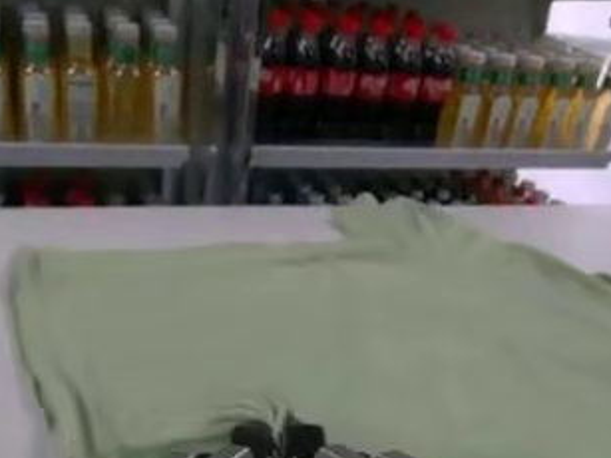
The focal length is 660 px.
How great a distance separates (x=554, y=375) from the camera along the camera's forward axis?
52.3 cm

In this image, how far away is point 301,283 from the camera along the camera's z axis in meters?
0.596

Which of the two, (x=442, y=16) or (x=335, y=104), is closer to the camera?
(x=335, y=104)

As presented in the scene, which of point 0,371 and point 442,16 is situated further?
point 442,16

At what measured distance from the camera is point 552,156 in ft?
4.898

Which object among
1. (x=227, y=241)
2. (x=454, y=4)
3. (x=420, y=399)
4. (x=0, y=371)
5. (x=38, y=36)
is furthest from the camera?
(x=454, y=4)

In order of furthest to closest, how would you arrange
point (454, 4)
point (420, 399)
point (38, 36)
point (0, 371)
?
point (454, 4) → point (38, 36) → point (420, 399) → point (0, 371)

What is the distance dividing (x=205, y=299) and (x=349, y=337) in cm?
12.1

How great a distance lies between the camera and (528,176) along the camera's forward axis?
2.134 meters

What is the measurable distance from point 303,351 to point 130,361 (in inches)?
5.16

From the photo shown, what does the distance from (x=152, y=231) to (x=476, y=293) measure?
1.049 feet

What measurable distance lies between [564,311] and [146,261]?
38.8 centimetres

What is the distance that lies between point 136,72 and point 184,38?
4.38 inches

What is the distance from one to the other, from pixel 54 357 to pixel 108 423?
0.267ft

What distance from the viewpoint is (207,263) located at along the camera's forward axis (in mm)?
591

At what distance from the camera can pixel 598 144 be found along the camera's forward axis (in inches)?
61.30

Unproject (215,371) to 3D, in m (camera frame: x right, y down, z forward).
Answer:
(-0.064, 0.100, 0.451)

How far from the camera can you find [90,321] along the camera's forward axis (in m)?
0.480

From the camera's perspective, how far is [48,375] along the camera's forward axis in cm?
41.0

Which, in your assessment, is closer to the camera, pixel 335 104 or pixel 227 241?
pixel 227 241

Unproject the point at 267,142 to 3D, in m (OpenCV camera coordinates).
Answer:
(-0.075, -0.161, 1.254)

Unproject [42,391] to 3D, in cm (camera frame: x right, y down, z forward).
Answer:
(-16.7, 10.3, 39.5)

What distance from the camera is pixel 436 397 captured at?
0.471 meters
